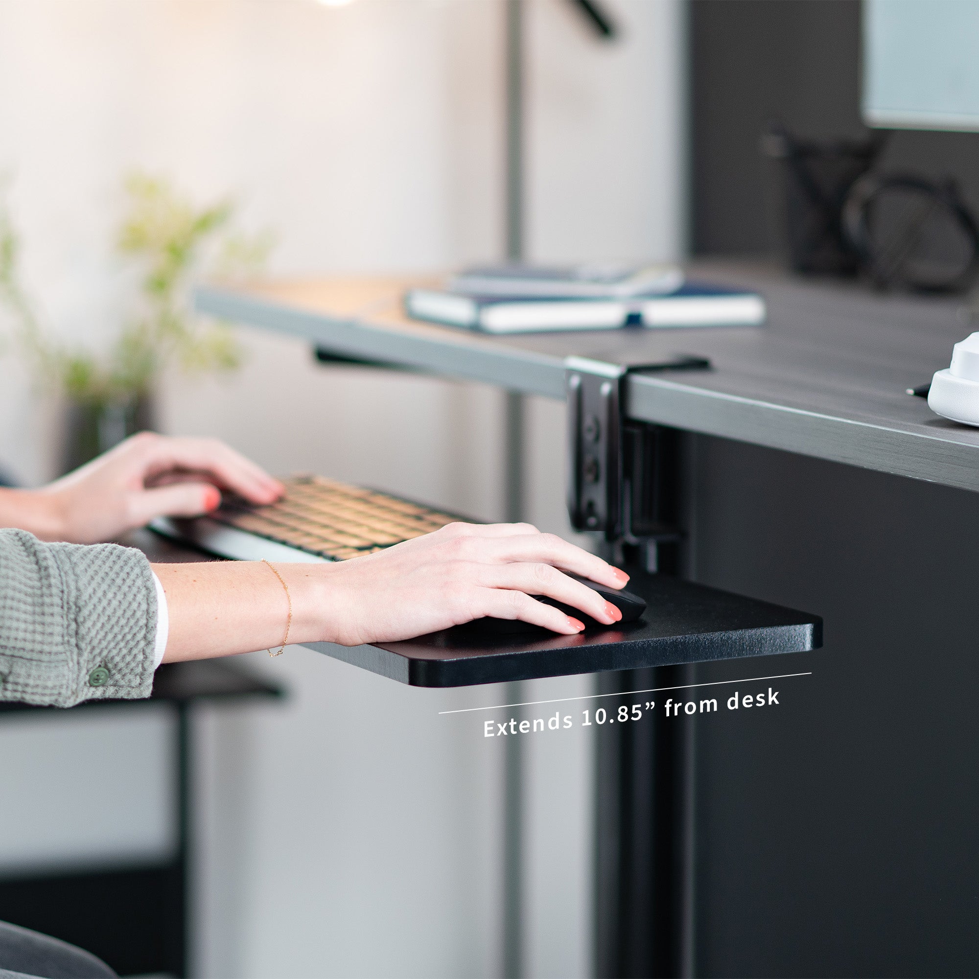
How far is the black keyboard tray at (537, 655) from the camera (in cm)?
187.1
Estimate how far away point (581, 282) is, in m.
2.428
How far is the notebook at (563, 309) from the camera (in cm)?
234.5
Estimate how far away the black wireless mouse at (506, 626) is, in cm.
189.9
